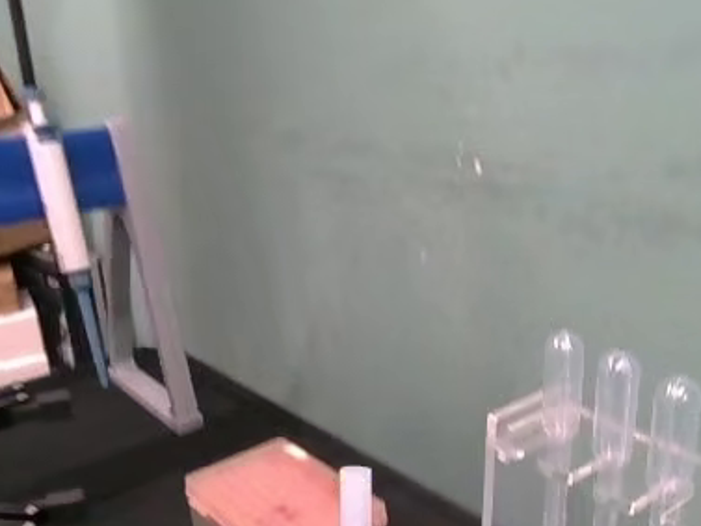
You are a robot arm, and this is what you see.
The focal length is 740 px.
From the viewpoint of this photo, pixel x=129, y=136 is 63 centimeters away.
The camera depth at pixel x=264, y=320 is 122 centimeters.
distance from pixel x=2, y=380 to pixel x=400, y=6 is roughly 129 centimeters
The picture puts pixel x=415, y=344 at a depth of 94 centimeters.
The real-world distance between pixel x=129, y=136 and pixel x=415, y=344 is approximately 47 centimeters.
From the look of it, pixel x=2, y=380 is 163 centimeters from the camera.
